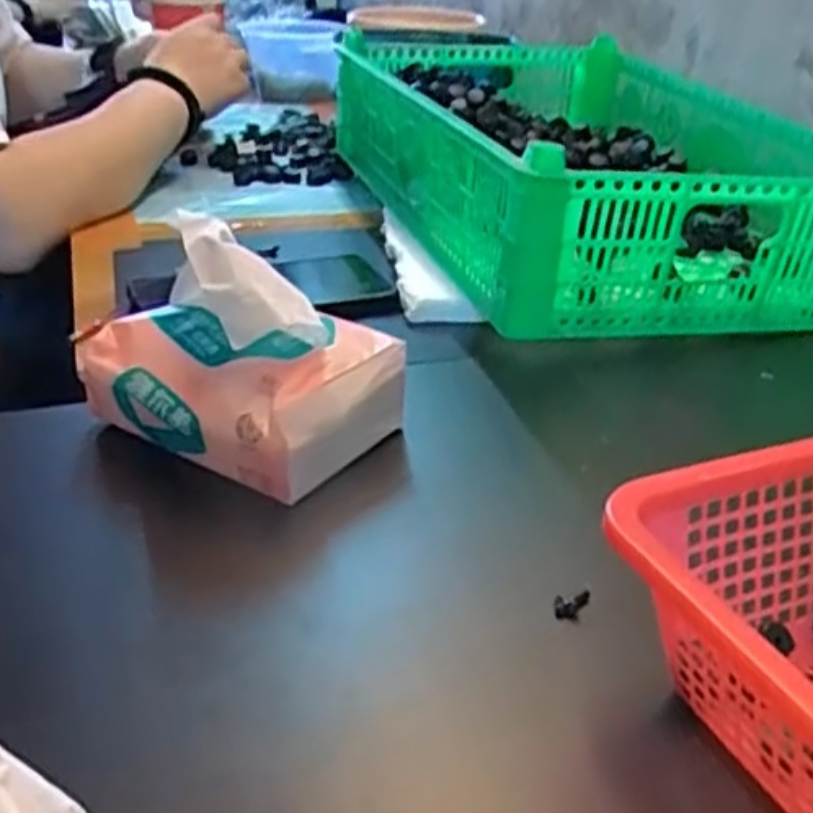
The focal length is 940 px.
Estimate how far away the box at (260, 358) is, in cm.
46.9
